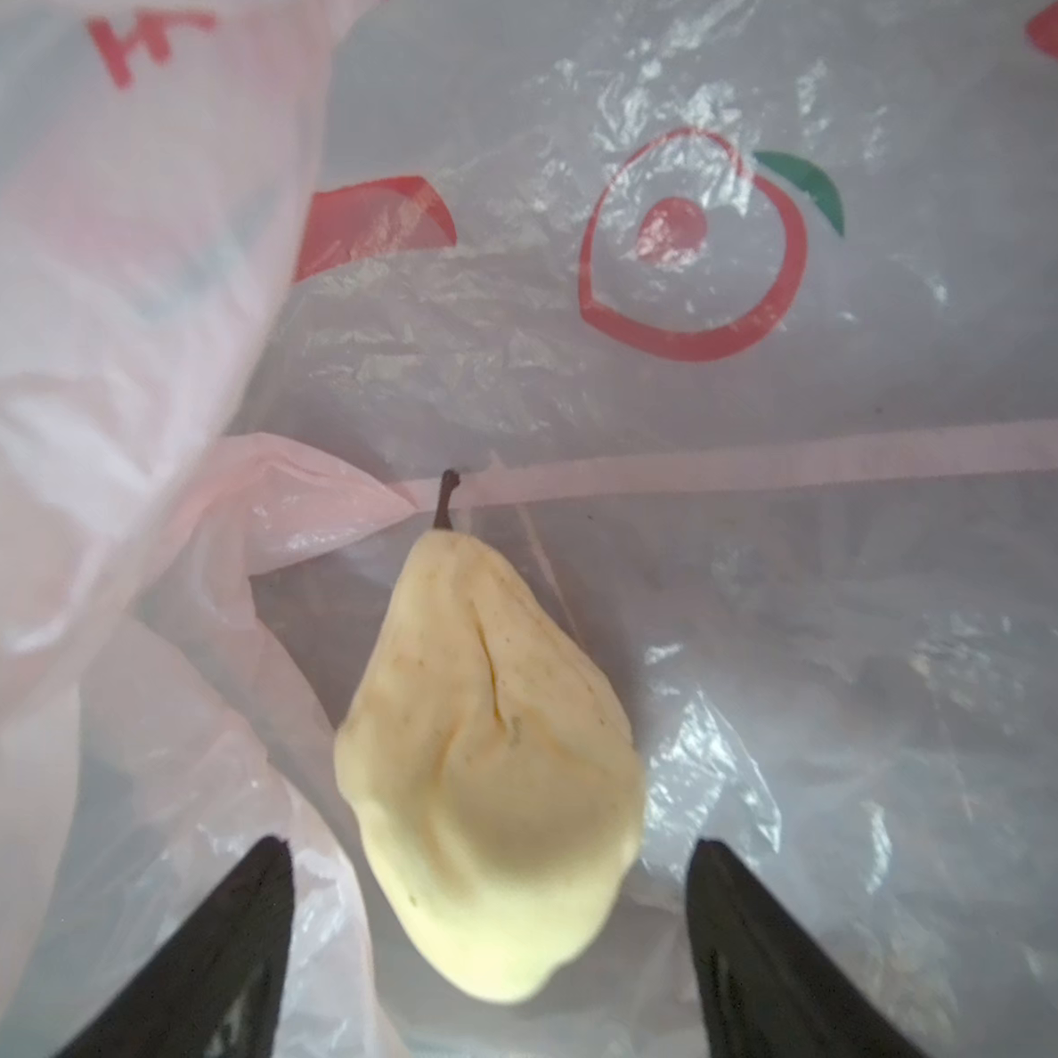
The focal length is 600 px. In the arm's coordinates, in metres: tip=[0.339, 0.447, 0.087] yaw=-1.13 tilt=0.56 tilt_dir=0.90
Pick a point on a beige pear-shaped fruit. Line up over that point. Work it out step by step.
Beige pear-shaped fruit: at (485, 866)
Where the gripper would land: (547, 782)
Gap right in the image ~ -0.011 m
Gap up in the image ~ -0.015 m
Image right, in the arm's axes = (cos(yaw), sin(yaw)) = (cos(-1.13), sin(-1.13)) = (0.427, -0.904)
Image up, in the arm's axes = (-sin(yaw), cos(yaw)) = (0.904, 0.427)
Move = gap right * image right + gap up * image up = -0.011 * (0.427, -0.904) + (-0.015) * (0.904, 0.427) = (-0.018, 0.004) m
Target = tip + move = (0.339, 0.447) + (-0.018, 0.004) = (0.321, 0.451) m
Length of the move = sqrt((-0.018)**2 + 0.004**2) = 0.018 m
Lined up already (within 0.02 m)? 0.018 < 0.02, so yes
